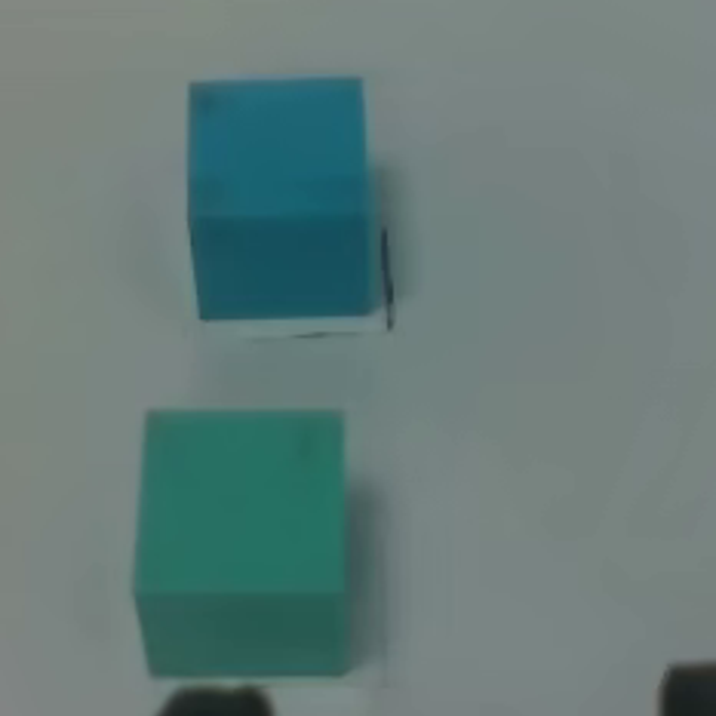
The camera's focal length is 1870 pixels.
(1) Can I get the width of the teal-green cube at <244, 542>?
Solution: roughly 4.1cm
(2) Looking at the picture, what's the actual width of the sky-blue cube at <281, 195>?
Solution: roughly 4.1cm
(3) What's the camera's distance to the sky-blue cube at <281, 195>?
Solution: roughly 40.9cm
